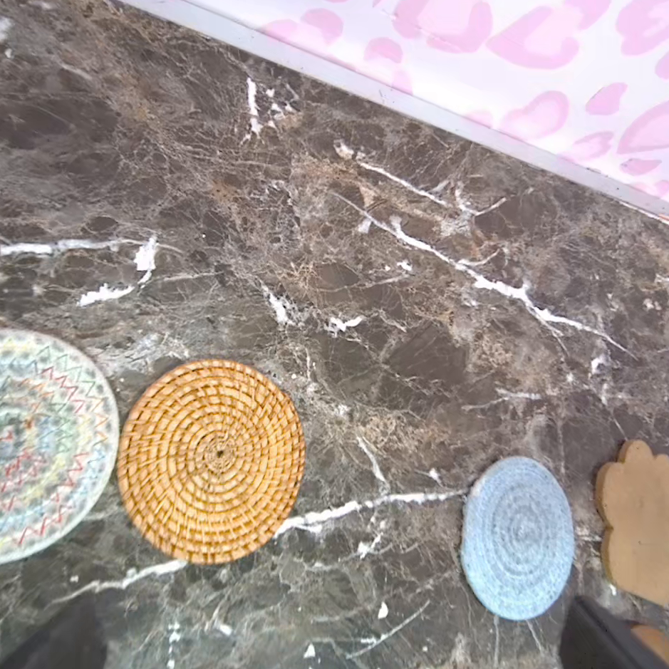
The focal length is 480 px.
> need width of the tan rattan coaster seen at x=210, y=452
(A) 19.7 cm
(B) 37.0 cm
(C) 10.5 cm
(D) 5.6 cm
(C)
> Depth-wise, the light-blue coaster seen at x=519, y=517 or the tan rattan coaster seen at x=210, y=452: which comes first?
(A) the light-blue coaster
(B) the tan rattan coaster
(B)
